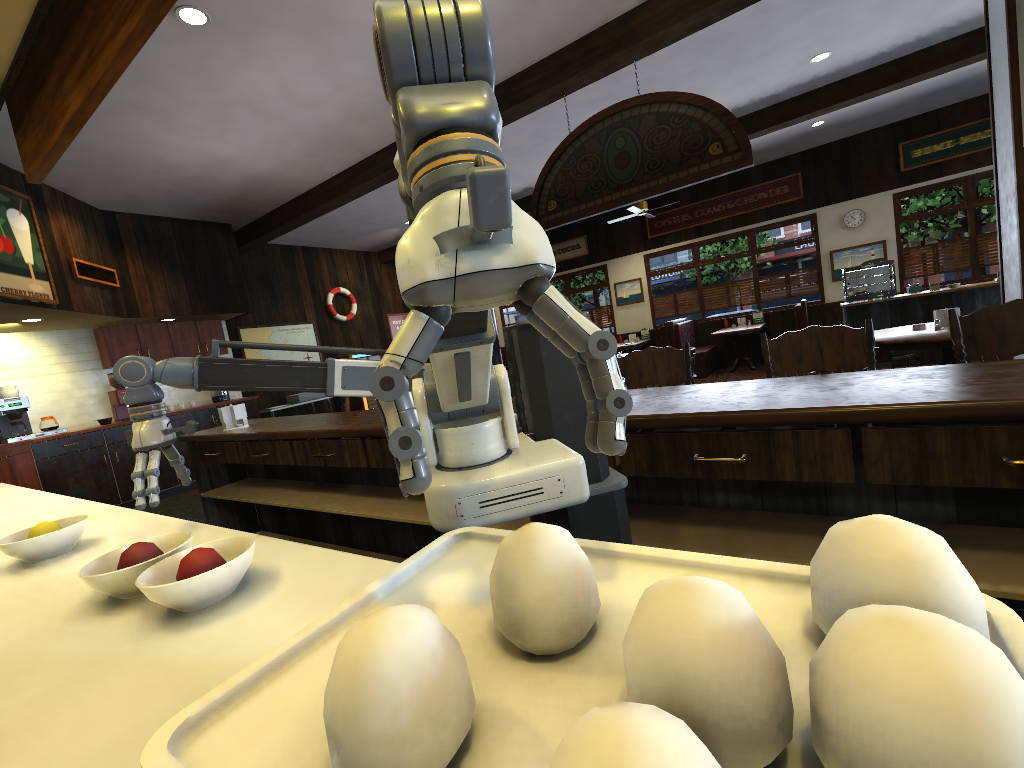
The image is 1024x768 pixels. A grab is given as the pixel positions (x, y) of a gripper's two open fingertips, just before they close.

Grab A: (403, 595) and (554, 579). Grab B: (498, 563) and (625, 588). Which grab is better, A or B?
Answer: B

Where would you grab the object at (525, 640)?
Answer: [[462, 601], [624, 578]]

